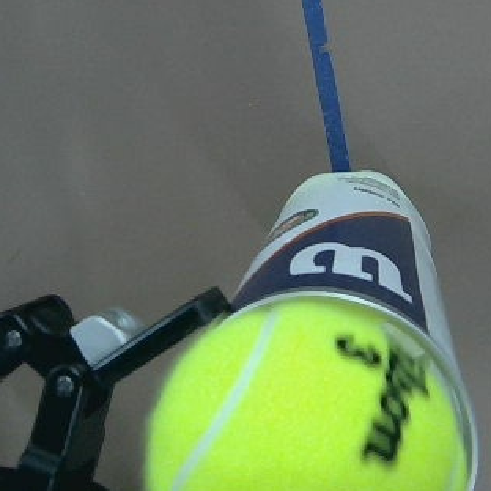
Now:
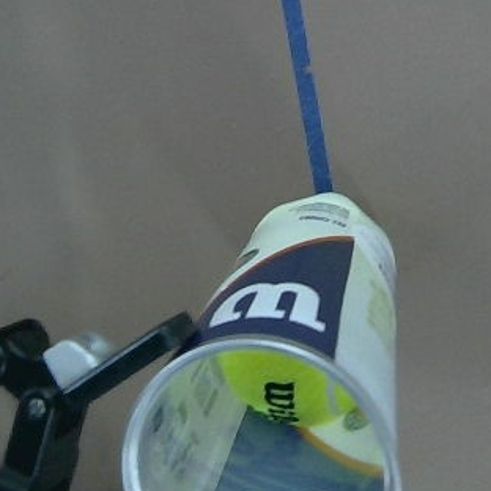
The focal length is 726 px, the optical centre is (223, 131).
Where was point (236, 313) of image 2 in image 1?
moved
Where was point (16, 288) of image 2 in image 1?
[24, 272]
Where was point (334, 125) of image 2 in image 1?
[350, 105]
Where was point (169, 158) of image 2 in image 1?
[180, 139]
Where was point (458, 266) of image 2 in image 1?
[476, 248]
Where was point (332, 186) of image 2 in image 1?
[351, 166]
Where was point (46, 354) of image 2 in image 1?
[73, 330]
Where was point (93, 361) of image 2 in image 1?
[123, 336]
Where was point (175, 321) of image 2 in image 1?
[207, 296]
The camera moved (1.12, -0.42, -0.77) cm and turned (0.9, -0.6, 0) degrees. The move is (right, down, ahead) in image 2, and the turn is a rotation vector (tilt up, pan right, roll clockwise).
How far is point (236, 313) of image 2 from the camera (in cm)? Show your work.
In image 1: it moved, so can't triangulate
Depth by eye ≈ 21.7 cm
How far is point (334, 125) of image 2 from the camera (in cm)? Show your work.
In image 1: (350, 105)
Lens distortion: small
Without the rotation = (350, 105) rotated by (-0.9, 0.6, 0) degrees = (358, 116)
Disparity in x = 358 − 334 = 24 px
Pixels from centre = 358 − 223 = 135 px
Depth = (focal length × move right − pixels from centre × move ahead) / disparity = (726 × 1.12 − 135 × (-0.77)) / 24 = (813.12 − (-103.95)) / 24 = 917.07 / 24 = 38.2 cm
